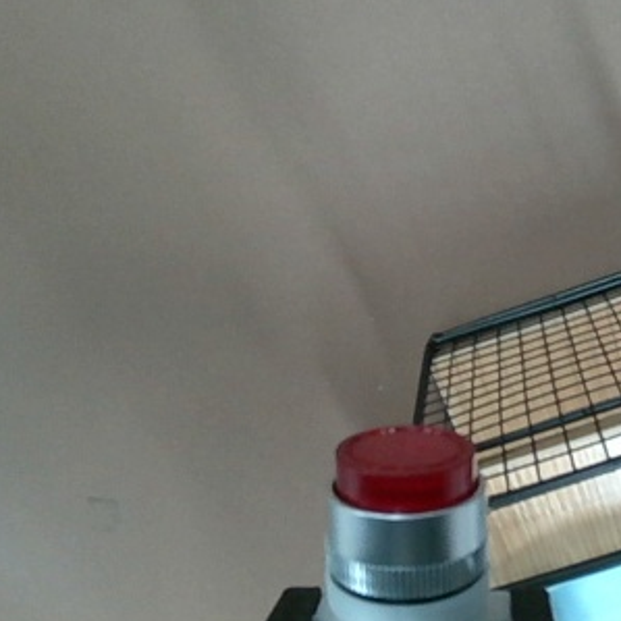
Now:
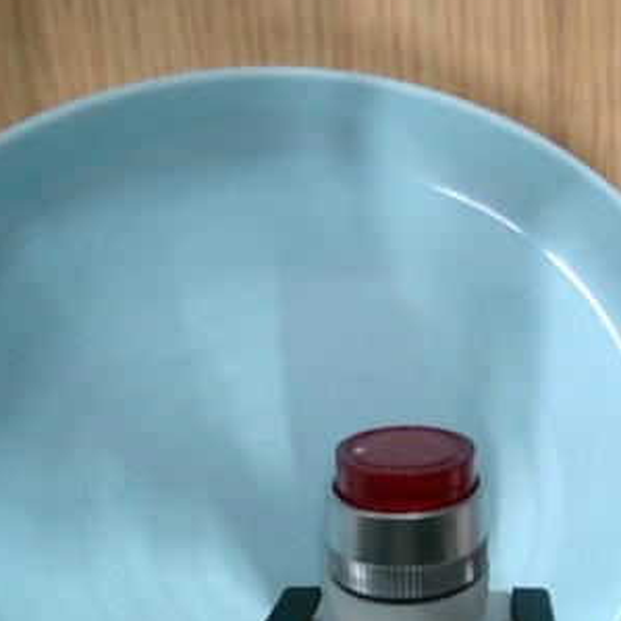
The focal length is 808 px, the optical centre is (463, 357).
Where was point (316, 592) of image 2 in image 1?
on the gripper
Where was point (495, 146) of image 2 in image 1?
out of view
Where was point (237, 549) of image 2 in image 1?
out of view
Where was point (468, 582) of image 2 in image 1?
moved
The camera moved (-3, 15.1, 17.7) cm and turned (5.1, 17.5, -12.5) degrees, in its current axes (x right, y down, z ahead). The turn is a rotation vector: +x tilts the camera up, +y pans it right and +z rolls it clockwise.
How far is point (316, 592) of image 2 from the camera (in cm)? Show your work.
In image 1: it moves with the camera, so can't triangulate
Depth ≈ 15.8 cm
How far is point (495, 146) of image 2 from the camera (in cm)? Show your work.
In image 1: out of view, so can't triangulate
Depth ≈ 14.1 cm
